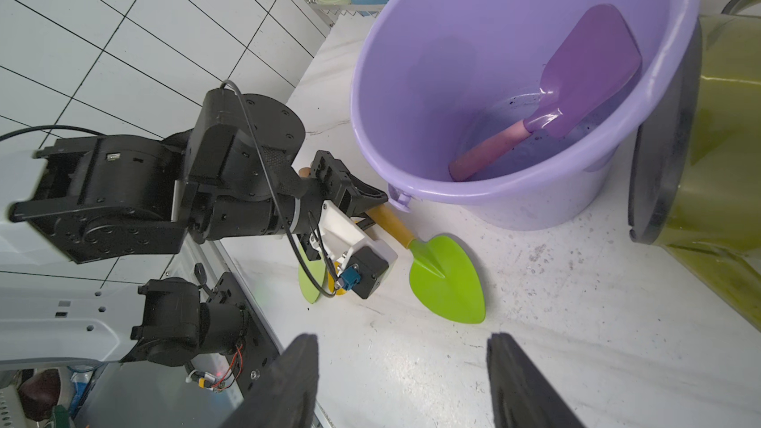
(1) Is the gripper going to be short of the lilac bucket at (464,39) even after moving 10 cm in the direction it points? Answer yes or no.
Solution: Yes.
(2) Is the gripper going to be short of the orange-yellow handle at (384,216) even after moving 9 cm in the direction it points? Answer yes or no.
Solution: Yes.
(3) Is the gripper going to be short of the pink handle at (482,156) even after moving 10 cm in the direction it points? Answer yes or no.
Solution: Yes.
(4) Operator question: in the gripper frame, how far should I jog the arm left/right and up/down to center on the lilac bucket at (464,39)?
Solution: Right 5.8 cm, up 6.9 cm.
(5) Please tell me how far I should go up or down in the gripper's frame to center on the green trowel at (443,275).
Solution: Down 14.6 cm.
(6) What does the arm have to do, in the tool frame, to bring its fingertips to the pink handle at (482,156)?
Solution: Right 8.0 cm, down 3.5 cm, forward 23.2 cm.
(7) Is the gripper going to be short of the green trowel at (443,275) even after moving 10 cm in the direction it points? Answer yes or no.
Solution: Yes.
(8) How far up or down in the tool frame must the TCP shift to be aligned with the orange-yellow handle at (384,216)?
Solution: Down 10.4 cm.
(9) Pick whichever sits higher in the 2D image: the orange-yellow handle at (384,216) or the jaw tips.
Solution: The orange-yellow handle at (384,216).
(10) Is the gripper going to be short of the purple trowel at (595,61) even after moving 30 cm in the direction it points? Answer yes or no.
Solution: No.
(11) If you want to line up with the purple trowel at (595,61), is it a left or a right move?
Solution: Right.
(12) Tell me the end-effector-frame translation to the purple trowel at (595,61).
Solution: Right 13.8 cm, up 6.1 cm, forward 17.0 cm.
